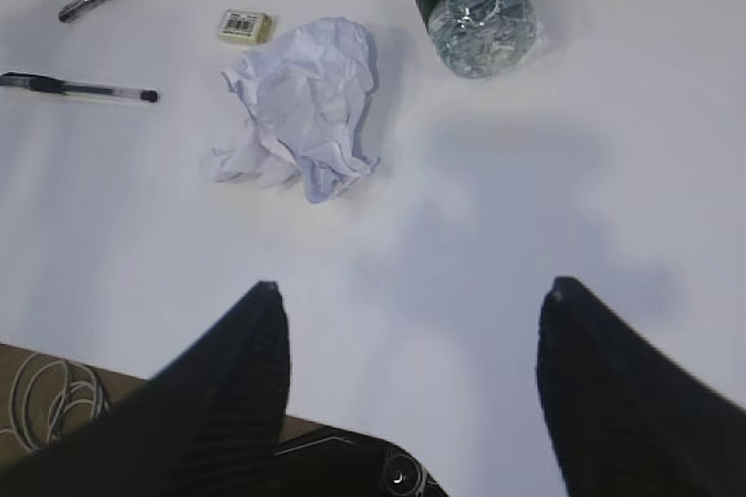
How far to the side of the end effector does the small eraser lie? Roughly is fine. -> Left 0.11 m
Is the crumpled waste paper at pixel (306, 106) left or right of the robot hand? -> Left
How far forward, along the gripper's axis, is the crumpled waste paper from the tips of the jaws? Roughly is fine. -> 0.24 m
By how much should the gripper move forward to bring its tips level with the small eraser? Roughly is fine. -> 0.34 m
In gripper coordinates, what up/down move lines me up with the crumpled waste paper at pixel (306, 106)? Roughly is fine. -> Down 0.04 m
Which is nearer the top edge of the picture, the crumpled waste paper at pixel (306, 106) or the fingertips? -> The crumpled waste paper at pixel (306, 106)
